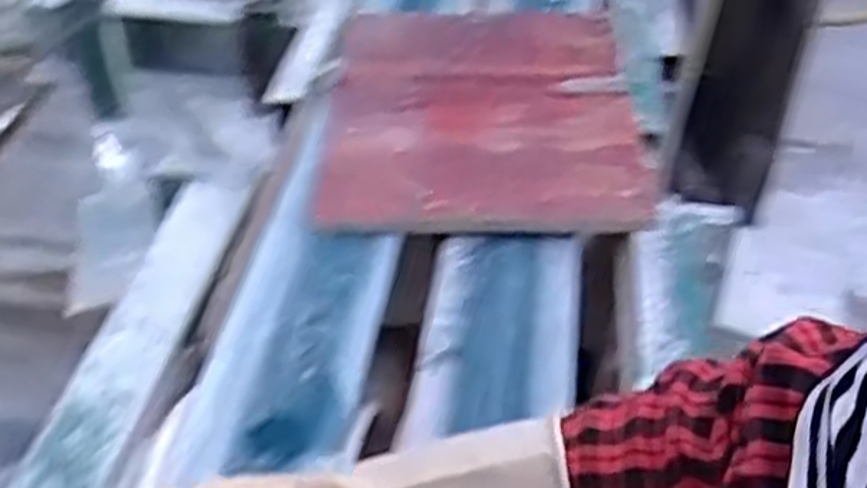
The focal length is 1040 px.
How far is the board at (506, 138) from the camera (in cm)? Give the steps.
Edge pixels: (317, 173), (658, 173)
Physical size ~ 34.0 cm
Size in pixels = 658 - 317 = 341 px
Depth = focal length * physical size / size in pixels = 1040 * 34.0 / 341 = 103.7 cm
